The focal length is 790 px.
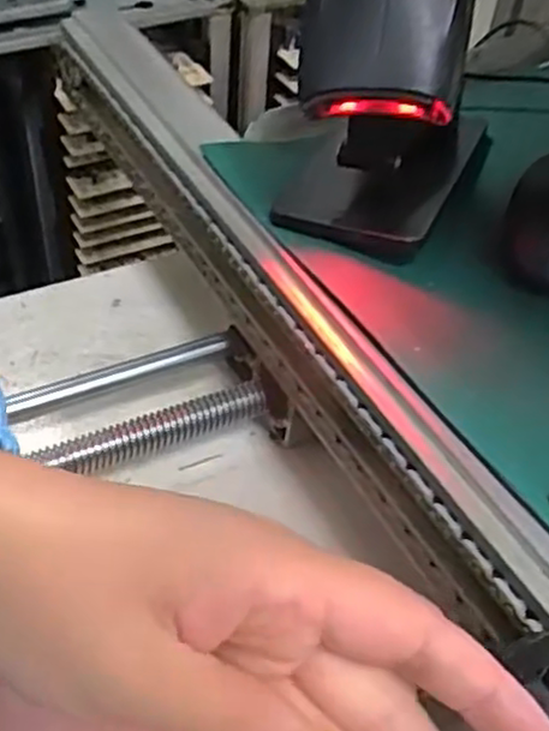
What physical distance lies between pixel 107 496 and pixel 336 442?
0.201 m

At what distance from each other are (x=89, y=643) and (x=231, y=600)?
0.034 meters

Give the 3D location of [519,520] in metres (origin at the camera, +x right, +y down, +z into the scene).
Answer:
(0.093, 0.060, 0.304)

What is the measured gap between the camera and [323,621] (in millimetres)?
181

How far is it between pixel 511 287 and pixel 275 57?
0.466 m

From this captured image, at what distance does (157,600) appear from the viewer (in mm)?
173

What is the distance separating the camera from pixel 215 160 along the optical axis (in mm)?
471

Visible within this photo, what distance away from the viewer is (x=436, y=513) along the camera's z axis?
1.037ft

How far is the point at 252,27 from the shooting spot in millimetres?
763

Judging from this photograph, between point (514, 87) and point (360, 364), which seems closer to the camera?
point (360, 364)

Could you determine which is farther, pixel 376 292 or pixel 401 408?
pixel 376 292

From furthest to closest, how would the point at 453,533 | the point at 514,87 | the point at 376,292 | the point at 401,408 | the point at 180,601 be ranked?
the point at 514,87
the point at 376,292
the point at 401,408
the point at 453,533
the point at 180,601

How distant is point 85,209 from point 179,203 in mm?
308

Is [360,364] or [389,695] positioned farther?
[360,364]

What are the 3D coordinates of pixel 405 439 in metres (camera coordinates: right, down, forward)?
(0.055, 0.033, 0.337)

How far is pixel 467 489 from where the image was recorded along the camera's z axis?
0.316 meters

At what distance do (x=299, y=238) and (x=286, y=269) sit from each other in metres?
0.024

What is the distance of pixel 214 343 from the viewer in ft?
1.561

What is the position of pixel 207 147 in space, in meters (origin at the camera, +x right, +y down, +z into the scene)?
(-0.040, -0.123, 0.472)

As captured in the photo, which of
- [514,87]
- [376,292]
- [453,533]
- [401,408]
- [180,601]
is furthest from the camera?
[514,87]

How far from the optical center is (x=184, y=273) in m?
0.592

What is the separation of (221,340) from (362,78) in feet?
0.581

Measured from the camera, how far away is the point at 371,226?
41.5 centimetres
